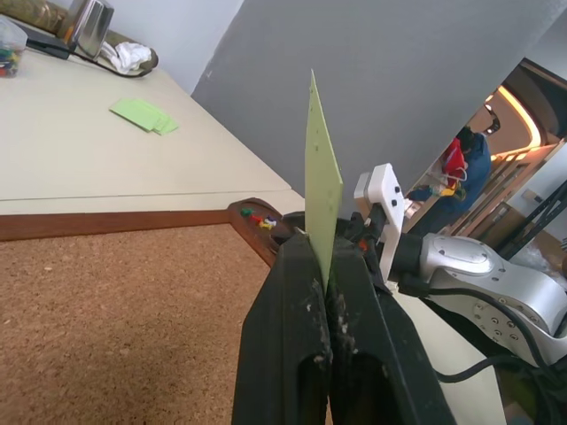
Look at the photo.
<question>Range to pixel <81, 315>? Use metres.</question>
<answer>0.169</answer>
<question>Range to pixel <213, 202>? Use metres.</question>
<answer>0.391</answer>
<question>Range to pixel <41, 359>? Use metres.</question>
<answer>0.142</answer>
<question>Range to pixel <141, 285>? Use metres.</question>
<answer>0.208</answer>
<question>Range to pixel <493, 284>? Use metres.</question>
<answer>0.277</answer>
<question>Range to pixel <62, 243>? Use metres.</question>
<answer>0.198</answer>
